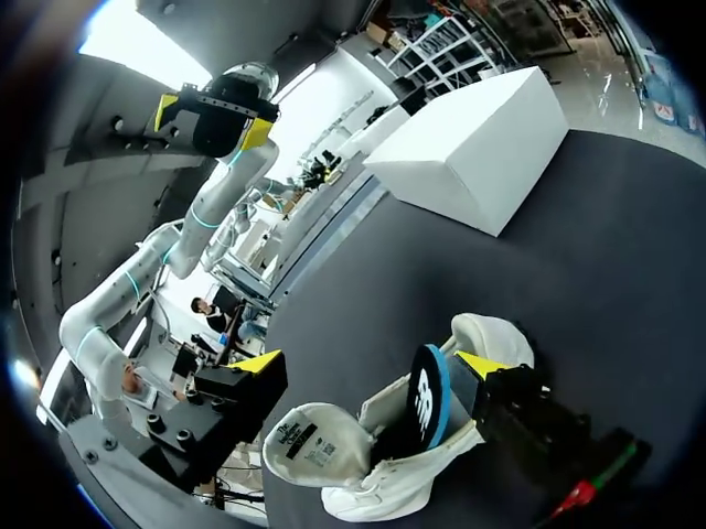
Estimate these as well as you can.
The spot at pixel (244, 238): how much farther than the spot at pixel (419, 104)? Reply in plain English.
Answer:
The spot at pixel (244, 238) is 153 cm farther back.
